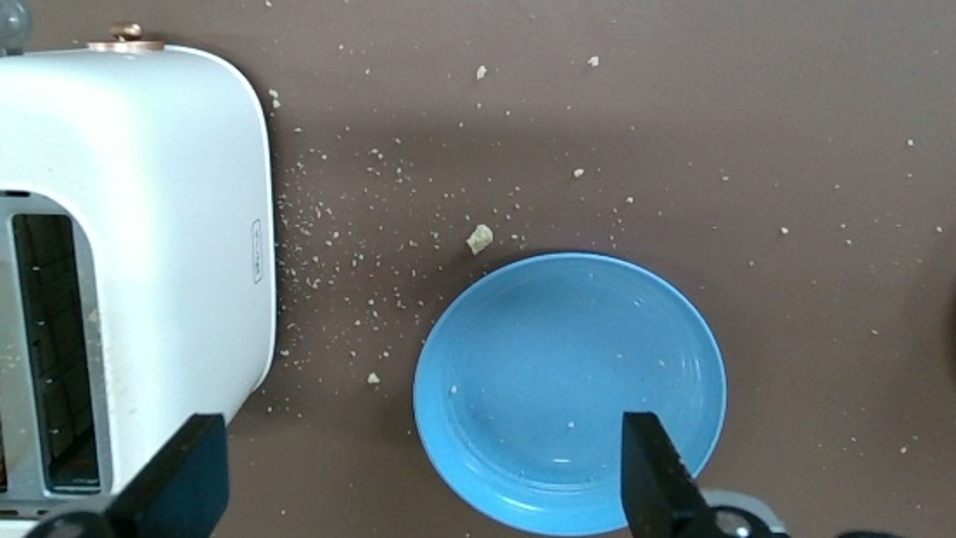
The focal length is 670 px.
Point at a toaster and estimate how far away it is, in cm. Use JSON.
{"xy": [104, 166], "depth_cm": 26.3}
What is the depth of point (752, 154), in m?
0.41
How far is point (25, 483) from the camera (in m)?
0.29
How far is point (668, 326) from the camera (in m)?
0.42
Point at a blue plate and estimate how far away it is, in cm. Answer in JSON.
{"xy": [560, 343], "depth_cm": 43.4}
